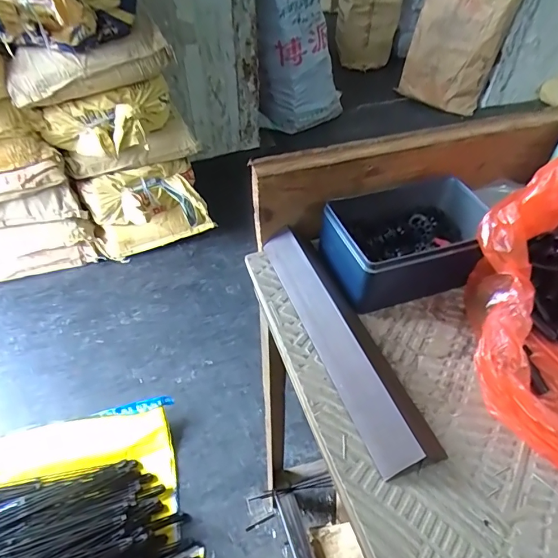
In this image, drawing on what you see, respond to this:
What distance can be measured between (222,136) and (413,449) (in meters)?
2.00

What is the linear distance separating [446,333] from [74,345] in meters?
1.25

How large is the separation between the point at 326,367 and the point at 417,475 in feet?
0.32

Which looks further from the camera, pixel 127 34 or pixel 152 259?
pixel 152 259

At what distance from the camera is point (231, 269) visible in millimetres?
1586

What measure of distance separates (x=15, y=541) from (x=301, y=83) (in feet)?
6.63

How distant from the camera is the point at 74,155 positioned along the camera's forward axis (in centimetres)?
132.9

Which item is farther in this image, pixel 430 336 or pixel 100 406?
pixel 100 406

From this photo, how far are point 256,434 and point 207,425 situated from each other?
0.447 feet

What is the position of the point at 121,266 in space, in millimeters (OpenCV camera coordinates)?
(-581, -47, 1591)

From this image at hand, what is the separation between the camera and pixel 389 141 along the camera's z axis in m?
0.40

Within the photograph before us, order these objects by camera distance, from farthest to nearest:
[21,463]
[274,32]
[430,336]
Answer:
[274,32] → [21,463] → [430,336]

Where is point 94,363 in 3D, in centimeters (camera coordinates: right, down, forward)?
(-54.8, 25.3, 128.4)

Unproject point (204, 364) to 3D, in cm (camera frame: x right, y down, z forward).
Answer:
(-22.2, 25.6, 129.3)

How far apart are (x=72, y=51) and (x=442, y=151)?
101.4 cm

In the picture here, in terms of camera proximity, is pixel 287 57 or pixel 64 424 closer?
pixel 64 424

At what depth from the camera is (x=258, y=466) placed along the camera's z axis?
1076mm

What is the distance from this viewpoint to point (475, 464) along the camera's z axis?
0.30 meters

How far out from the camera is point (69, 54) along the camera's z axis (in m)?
1.05

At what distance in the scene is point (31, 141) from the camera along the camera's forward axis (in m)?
1.24

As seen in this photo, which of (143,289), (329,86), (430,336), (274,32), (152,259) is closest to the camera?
(430,336)

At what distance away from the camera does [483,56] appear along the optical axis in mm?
2352

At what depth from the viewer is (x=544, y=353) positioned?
1.180 feet
